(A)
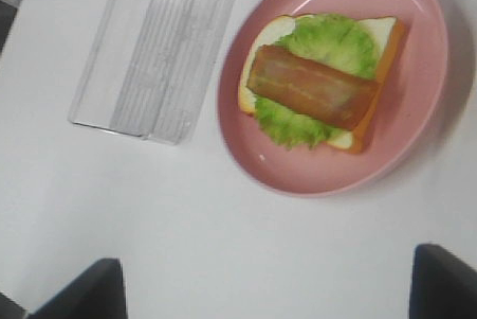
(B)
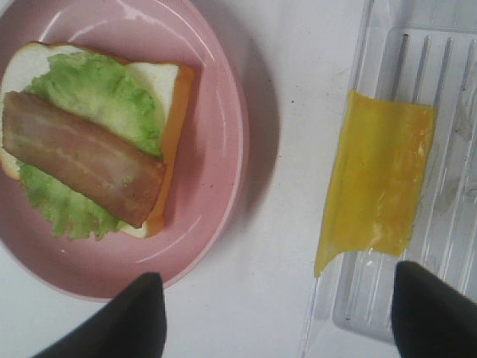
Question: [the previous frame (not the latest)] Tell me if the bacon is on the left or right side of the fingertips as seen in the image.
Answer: right

